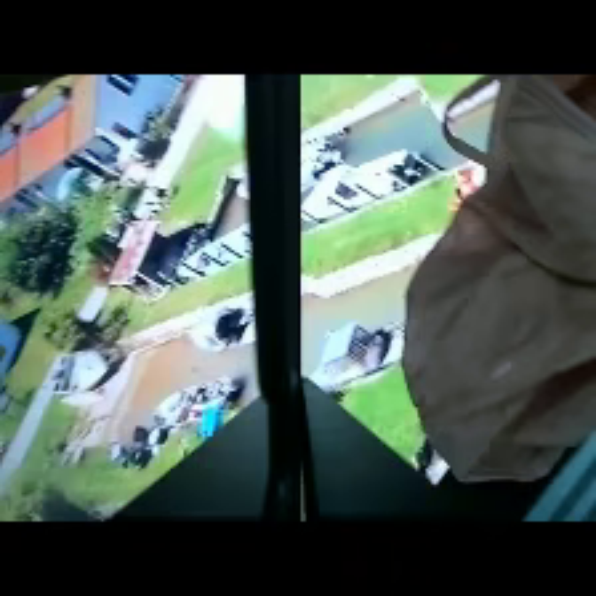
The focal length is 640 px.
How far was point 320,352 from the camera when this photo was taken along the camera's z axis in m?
0.446

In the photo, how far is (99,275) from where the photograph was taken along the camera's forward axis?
465 millimetres

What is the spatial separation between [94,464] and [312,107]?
0.302m

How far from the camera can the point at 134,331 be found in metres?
0.463

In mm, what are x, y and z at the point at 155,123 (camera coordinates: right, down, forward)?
(-88, -132, 458)

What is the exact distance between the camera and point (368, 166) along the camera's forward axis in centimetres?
43.8

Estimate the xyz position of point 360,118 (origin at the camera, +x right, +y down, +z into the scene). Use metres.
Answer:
(0.057, -0.131, 0.439)

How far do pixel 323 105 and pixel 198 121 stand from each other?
0.088m

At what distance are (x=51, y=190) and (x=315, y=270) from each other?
0.202 metres

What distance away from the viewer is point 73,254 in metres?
0.467

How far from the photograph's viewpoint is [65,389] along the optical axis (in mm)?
473

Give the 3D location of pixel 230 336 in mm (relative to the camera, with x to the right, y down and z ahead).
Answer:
(-34, 20, 452)

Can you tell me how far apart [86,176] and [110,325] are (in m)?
0.110

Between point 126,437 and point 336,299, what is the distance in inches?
7.24

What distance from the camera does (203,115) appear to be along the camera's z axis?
450mm

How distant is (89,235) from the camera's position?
46.5cm

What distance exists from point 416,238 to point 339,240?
52mm

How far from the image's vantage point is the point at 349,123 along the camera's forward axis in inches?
17.32
